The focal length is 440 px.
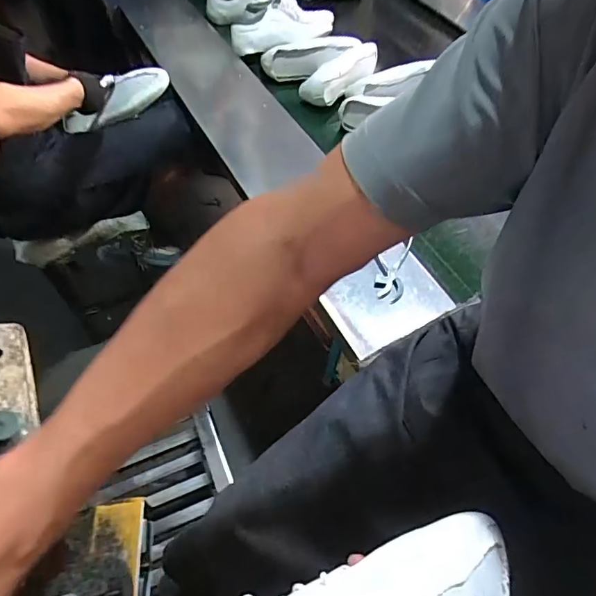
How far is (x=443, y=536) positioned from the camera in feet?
0.999

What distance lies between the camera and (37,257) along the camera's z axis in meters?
1.107

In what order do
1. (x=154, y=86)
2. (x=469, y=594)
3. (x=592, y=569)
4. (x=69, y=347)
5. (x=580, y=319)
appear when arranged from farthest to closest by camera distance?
(x=69, y=347), (x=154, y=86), (x=592, y=569), (x=580, y=319), (x=469, y=594)

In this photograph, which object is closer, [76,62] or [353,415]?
[353,415]

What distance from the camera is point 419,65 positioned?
4.092 feet

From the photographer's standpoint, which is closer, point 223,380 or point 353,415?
point 223,380

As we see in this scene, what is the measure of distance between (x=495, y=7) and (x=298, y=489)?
48.4 cm

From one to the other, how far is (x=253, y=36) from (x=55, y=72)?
0.573m

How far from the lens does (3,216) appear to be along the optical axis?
1083 mm

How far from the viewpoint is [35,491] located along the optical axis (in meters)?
0.245

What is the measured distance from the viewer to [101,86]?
39.88 inches

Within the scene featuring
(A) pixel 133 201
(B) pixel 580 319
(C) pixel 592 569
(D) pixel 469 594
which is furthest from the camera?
(A) pixel 133 201

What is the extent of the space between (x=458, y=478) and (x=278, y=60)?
3.949ft

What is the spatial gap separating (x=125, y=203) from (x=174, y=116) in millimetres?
279

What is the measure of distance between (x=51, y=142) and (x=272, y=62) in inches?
25.45

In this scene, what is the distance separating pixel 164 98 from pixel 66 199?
14.03 inches

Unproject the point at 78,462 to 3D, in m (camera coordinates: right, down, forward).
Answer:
(-0.127, 0.096, 0.252)

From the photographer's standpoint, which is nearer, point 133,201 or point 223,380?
point 223,380

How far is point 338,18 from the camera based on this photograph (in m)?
1.660

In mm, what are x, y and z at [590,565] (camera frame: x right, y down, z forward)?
(309, 282, 459)

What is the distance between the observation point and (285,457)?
53.4 cm

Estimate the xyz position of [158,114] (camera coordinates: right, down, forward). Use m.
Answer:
(-0.351, -0.463, 1.108)

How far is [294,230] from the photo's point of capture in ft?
0.895
